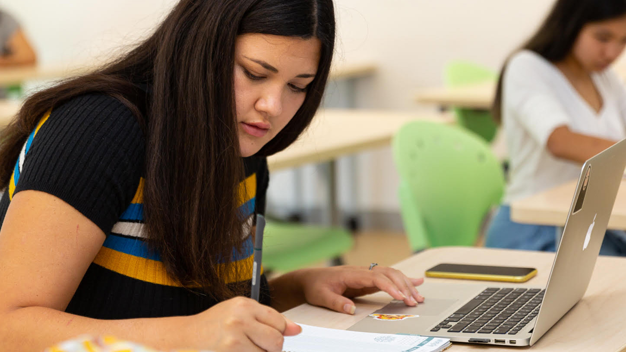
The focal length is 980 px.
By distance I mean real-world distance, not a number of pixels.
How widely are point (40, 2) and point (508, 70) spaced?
4.12m

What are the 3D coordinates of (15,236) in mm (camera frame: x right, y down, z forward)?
(-295, 60, 972)

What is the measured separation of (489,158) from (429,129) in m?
0.17

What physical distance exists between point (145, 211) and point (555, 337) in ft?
1.59

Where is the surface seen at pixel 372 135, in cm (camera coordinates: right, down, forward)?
(19, -13, 321)

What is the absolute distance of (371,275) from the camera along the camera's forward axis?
4.19ft

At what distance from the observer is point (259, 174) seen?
1430 millimetres

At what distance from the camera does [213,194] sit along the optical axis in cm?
112

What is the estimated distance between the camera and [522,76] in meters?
2.49

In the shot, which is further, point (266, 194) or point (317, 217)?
point (317, 217)

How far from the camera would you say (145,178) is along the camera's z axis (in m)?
1.10

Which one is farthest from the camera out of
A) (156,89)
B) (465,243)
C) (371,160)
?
(371,160)

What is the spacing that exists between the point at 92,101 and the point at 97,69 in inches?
5.5

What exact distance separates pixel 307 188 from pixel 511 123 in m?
2.88

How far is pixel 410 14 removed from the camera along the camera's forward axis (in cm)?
502

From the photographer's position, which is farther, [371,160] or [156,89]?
[371,160]

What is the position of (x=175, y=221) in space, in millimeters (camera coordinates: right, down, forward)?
(-155, 51, 1105)

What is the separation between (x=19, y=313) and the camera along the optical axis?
95 centimetres

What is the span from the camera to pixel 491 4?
15.8 feet

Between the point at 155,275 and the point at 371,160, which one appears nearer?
the point at 155,275

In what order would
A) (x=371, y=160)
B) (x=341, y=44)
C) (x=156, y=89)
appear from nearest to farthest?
(x=156, y=89)
(x=341, y=44)
(x=371, y=160)

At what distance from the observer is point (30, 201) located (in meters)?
0.99

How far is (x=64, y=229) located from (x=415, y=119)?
6.16ft
